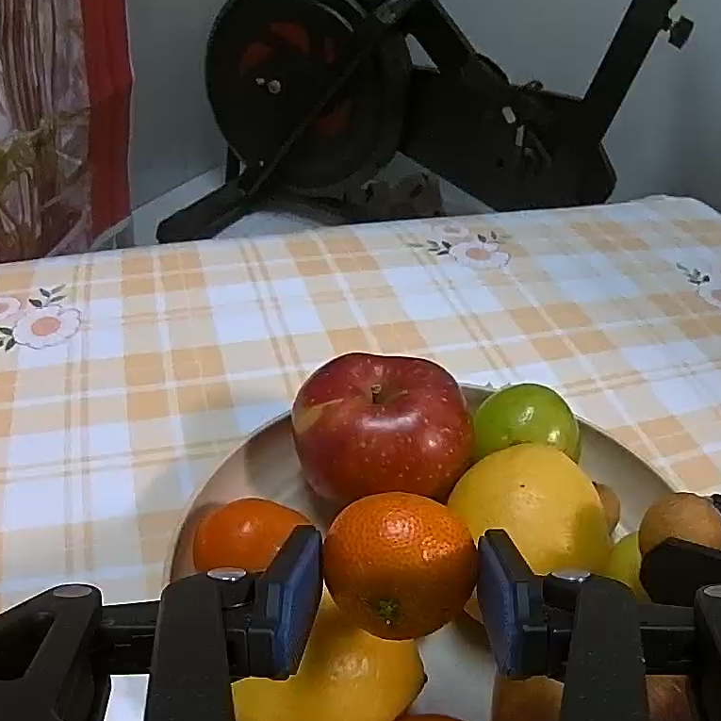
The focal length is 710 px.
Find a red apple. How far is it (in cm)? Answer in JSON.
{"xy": [375, 421], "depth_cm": 23.0}
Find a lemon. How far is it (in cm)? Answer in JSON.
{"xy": [354, 680], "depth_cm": 17.1}
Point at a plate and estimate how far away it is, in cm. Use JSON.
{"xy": [260, 468], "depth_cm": 26.0}
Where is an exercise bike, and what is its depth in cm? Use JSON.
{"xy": [318, 93], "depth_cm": 124.5}
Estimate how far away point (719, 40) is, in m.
1.108
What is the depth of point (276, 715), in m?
0.165
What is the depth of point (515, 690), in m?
0.168
